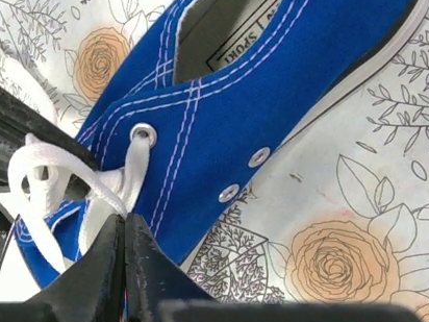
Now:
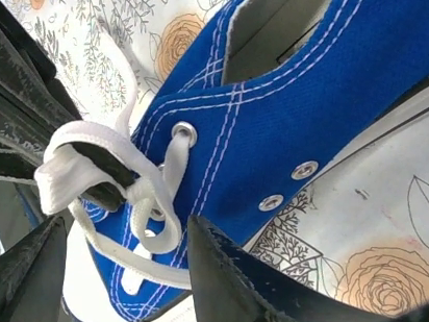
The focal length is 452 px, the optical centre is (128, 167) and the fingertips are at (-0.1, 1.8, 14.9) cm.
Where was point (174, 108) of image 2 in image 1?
[131, 111]
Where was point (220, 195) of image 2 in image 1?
[183, 191]
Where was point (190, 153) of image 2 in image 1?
[150, 153]
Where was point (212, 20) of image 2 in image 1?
[156, 24]
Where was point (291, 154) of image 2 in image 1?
[250, 142]
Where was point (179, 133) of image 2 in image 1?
[138, 135]
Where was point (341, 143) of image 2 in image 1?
[288, 128]
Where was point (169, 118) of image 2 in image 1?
[126, 121]
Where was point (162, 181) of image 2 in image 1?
[123, 185]
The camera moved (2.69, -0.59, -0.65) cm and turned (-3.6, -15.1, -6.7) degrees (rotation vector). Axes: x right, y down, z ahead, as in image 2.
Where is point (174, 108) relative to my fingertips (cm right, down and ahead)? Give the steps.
Match in image 1: (131, 111)
Lens distortion: small
With the camera's turn undone = (131, 111) rotated by (3.6, 15.1, 6.7) degrees = (262, 87)
Parallax in x = 262 - 174 = 88 px
Pixels from centre = 262 - 128 = 134 px
Depth = (focal length * move right - pixels from centre * move ahead) / parallax = (452 * 2.69 - 134 * (-0.65)) / 88 = (1215.88 - (-87.1)) / 88 = 1302.98 / 88 = 14.8 cm
Right of the camera = (x - centre x) * depth / focal length = (174 - 128) * 14.8 / 452 = 1.5 cm
Down from the camera = (y - centre y) * depth / focal length = (108 - 167) * 14.8 / 452 = -1.9 cm
Offset = (right, down, depth) - fingertips = (1.5, -1.9, 14.8) - (-0.1, 1.8, 14.9) = (1.6, -3.7, -0.1) cm
Is that point where the fingertips would close? no
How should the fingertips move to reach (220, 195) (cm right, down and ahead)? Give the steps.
Match in image 1: (183, 191)
Lens distortion: small
With the camera's turn undone = (183, 191) rotated by (3.6, 15.1, 6.7) degrees = (309, 177)
Parallax in x = 309 - 220 = 89 px
Pixels from centre = 309 - 128 = 181 px
Depth = (focal length * move right - pixels from centre * move ahead) / parallax = (452 * 2.69 - 181 * (-0.65)) / 89 = (1215.88 - (-117.65)) / 89 = 1333.53 / 89 = 15.0 cm
Right of the camera = (x - centre x) * depth / focal length = (220 - 128) * 15.0 / 452 = 3.1 cm
Down from the camera = (y - centre y) * depth / focal length = (195 - 167) * 15.0 / 452 = 0.9 cm
Offset = (right, down, depth) - fingertips = (3.1, 0.9, 15.0) - (-0.1, 1.8, 14.9) = (3.2, -0.9, 0.1) cm
Is that point where the fingertips would close? maybe
